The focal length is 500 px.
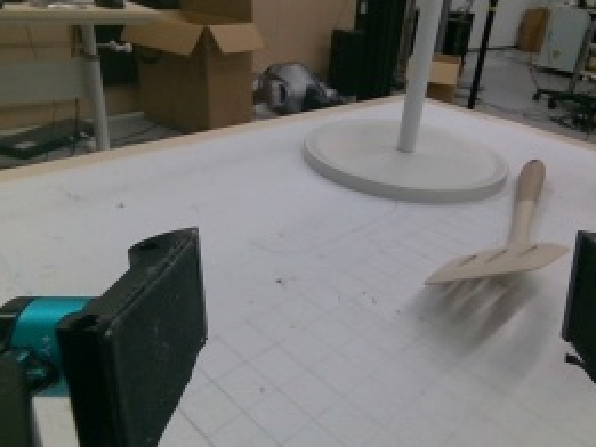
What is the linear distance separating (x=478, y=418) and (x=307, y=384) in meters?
0.081

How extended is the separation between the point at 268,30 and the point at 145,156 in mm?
2856

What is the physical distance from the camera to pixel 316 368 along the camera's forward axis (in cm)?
24.5

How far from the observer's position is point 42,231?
35.0 cm

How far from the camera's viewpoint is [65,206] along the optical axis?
1.259ft

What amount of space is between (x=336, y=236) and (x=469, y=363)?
144mm

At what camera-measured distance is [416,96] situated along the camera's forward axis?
0.477m

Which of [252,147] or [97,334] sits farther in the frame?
[252,147]

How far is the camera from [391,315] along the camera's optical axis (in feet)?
0.930

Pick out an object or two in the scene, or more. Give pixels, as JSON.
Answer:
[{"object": "spatula", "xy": [508, 249]}]

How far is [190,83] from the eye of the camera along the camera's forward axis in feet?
7.762

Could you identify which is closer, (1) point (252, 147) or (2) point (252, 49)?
(1) point (252, 147)

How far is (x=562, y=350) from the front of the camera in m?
0.262

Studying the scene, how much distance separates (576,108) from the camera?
11.229ft

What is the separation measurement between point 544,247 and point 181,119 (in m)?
2.408

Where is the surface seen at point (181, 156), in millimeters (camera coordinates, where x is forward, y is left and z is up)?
(489, 111, 65)

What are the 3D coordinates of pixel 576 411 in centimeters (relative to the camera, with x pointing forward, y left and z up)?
(22.4, -13.3, -9.0)

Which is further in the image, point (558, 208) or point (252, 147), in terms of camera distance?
point (252, 147)
